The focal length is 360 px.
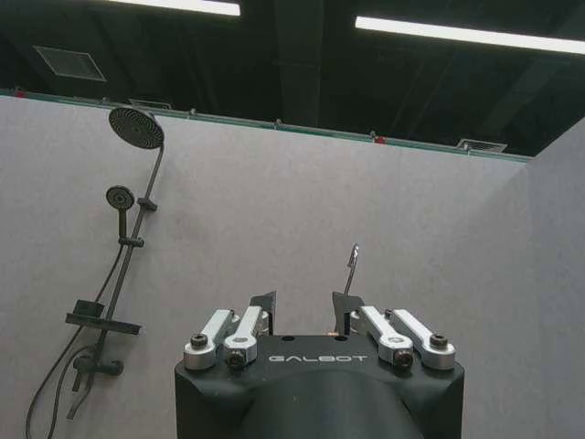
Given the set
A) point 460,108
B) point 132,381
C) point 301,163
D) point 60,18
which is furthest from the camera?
point 460,108

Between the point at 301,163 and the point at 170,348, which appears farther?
the point at 301,163

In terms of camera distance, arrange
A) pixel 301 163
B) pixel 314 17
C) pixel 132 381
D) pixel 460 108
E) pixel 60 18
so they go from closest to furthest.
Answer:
1. pixel 132 381
2. pixel 301 163
3. pixel 314 17
4. pixel 60 18
5. pixel 460 108

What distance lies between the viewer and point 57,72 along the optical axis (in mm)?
4107

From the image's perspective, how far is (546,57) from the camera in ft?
9.714

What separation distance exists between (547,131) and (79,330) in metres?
4.981

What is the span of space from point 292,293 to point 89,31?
11.679 feet

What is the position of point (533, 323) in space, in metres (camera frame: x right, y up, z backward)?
(1.042, -0.433, -1.511)

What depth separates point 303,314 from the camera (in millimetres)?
1526

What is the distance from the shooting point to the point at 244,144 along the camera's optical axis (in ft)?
5.927

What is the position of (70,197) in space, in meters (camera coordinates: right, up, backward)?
(-1.054, 0.120, -1.717)

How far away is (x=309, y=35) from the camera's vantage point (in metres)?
3.061

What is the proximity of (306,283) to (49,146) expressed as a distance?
4.833 ft

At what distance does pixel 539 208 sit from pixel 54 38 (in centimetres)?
449.2

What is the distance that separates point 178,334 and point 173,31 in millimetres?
3181

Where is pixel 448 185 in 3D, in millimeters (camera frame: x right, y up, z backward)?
(771, 177, -1726)

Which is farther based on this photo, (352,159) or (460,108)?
(460,108)

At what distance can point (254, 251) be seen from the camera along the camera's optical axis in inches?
63.86

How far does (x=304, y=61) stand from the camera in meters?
3.334

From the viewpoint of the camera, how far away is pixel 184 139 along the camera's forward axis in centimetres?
182.3

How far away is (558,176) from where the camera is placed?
152.7 centimetres

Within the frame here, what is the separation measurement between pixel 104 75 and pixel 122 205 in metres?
3.308
